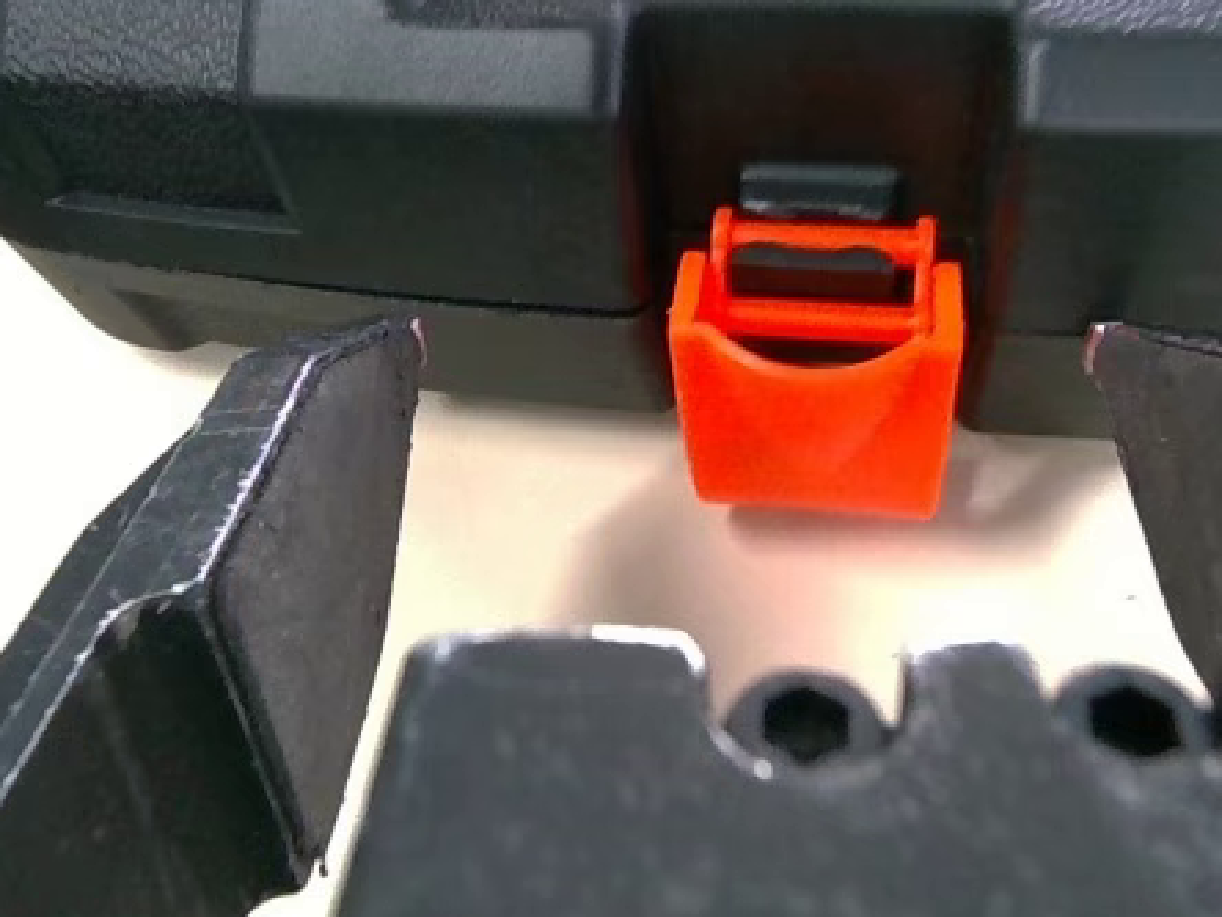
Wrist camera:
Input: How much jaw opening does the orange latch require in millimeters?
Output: 29 millimeters
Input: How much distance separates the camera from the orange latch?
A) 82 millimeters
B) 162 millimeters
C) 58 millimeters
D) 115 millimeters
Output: D
